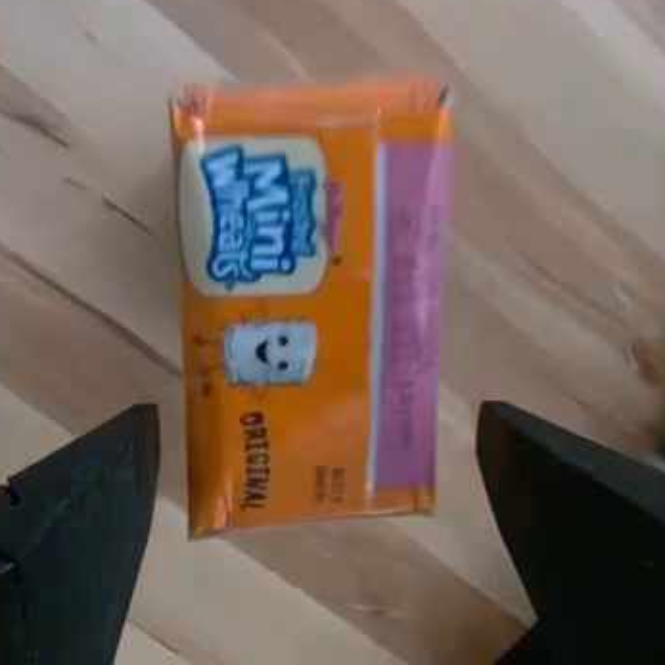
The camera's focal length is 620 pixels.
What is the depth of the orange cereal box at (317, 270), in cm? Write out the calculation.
Physical size: about 6.8 cm
Edges: (310, 85), (328, 518)
Size in the image = sqrt((328 - 310)^2 + (518 - 85)^2) = 433 px
Distance = focal length * physical size / size in the image = 620 * 6.8 / 433 = 9.7 cm
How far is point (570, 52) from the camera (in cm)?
20.6
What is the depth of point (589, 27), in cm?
20.5
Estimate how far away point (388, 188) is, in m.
0.090
